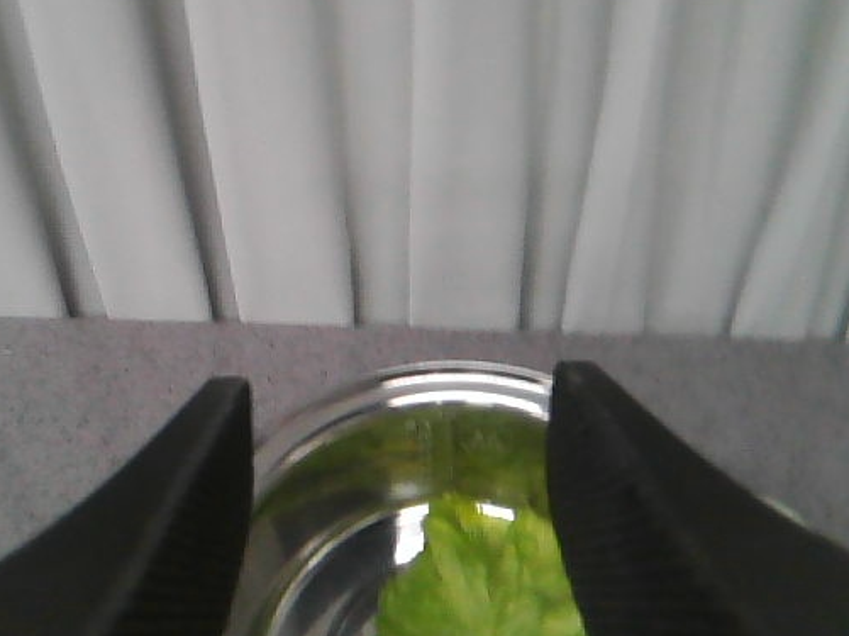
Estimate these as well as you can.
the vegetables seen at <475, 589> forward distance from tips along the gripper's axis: 205 millimeters
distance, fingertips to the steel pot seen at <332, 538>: 340 millimeters
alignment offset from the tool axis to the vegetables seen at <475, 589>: right by 41 millimeters; down by 243 millimeters
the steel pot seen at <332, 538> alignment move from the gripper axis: left by 29 millimeters; down by 242 millimeters
